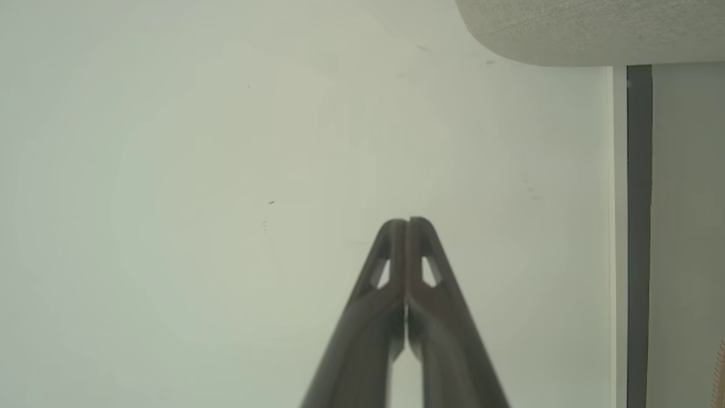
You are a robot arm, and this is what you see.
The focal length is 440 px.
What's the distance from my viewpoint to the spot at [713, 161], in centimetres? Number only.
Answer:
47.6
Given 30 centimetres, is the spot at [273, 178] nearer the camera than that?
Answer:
nope
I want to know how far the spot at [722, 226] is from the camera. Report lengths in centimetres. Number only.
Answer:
47.1
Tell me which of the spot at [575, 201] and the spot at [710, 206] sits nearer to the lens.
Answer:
spot at [710, 206]
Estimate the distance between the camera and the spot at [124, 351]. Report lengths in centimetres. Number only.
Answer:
68.1
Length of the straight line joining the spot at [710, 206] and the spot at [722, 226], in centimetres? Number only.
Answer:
2.9
